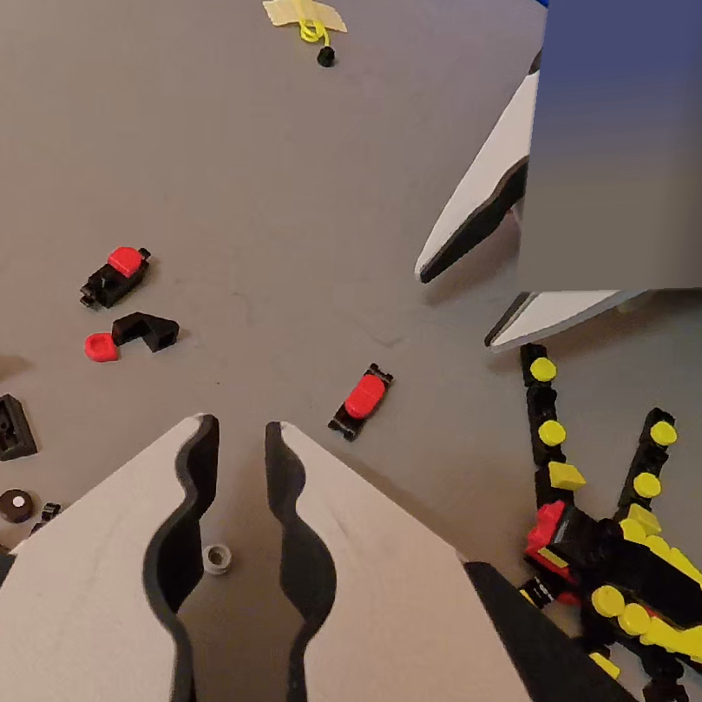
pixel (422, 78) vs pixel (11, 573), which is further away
pixel (422, 78)
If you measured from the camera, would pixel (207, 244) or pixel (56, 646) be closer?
pixel (56, 646)
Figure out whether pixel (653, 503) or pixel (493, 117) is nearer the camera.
pixel (653, 503)
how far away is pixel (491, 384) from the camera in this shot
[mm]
242 mm
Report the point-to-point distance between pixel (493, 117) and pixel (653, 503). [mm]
181 mm
